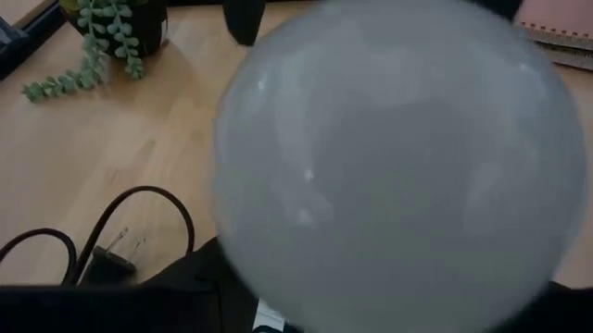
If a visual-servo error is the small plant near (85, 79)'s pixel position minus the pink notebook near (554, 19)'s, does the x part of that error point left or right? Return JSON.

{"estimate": "left"}

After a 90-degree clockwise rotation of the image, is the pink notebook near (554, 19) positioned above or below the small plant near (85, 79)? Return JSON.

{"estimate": "below"}

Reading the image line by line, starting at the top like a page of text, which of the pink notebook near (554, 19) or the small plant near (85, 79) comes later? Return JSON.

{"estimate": "the small plant"}

